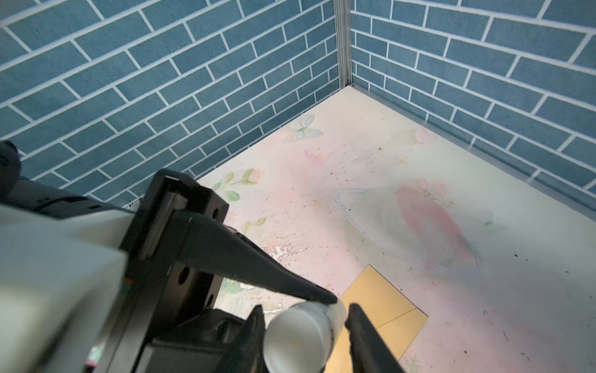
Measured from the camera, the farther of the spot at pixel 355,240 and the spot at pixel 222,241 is the spot at pixel 355,240.
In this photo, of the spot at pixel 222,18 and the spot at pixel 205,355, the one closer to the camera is the spot at pixel 205,355.
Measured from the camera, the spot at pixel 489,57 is 38.2 centimeters away.
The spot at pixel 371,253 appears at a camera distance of 39.2 centimeters.
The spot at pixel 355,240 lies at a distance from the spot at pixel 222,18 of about 53.7 centimeters.
